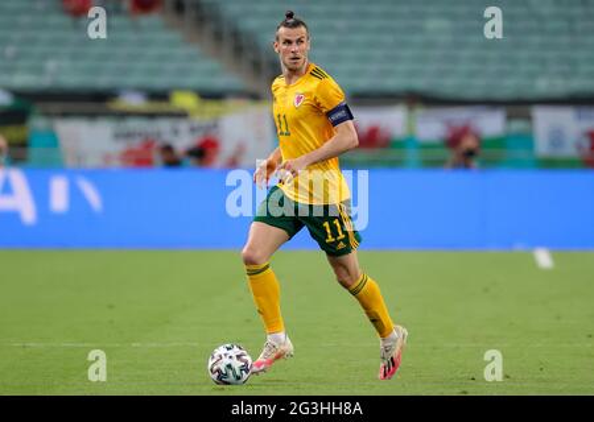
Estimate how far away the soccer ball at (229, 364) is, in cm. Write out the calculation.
Edges: (207, 364), (252, 364)
True size ≈ 27.5 cm
Size in the image = 252 - 207 = 45 px
Focal length ≈ 2570 px
Distance = focal length * true size / size in the image = 2570 * 27.5 / 45 = 1570.6 cm
